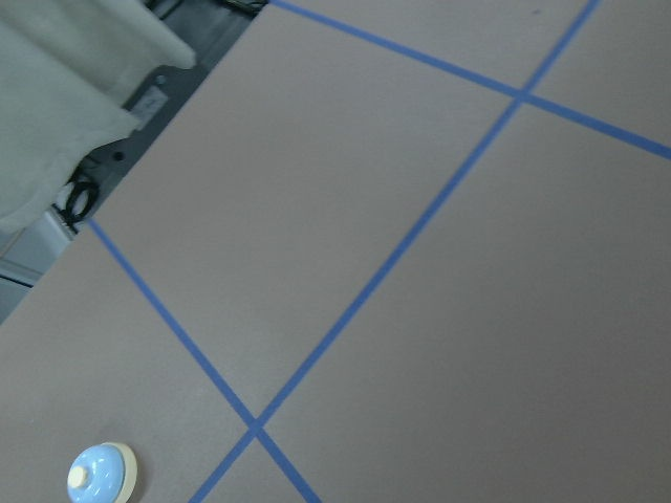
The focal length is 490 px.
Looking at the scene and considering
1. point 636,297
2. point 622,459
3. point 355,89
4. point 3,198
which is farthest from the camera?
point 3,198

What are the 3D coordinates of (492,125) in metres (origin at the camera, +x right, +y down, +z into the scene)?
(0.147, -0.121, 0.458)

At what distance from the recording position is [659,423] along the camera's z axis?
1.053 ft

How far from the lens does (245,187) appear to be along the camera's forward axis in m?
0.56

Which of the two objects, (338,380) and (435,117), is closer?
(338,380)

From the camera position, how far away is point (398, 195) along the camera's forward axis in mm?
473

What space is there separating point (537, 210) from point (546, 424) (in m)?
0.17

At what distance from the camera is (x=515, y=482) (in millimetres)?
343

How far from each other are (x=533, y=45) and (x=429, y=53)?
4.13 inches

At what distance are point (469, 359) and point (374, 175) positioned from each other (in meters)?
0.21

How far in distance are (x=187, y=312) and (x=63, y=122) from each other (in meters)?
0.81

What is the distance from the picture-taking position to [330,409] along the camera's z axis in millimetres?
420

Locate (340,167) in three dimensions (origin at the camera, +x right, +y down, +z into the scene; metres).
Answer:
(0.005, -0.092, 0.517)

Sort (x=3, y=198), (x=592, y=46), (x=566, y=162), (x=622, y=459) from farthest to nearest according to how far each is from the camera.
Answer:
(x=3, y=198) → (x=592, y=46) → (x=566, y=162) → (x=622, y=459)

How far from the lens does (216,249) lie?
21.52 inches

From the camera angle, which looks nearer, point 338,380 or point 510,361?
point 510,361

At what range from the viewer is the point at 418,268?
1.427 ft

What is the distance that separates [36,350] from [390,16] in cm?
59.4

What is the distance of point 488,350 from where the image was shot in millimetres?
385

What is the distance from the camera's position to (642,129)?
0.40 metres

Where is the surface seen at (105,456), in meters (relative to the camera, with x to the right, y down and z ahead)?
(-0.219, 0.193, 0.462)

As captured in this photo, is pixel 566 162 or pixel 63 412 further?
pixel 63 412

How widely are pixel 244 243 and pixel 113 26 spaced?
82.6cm
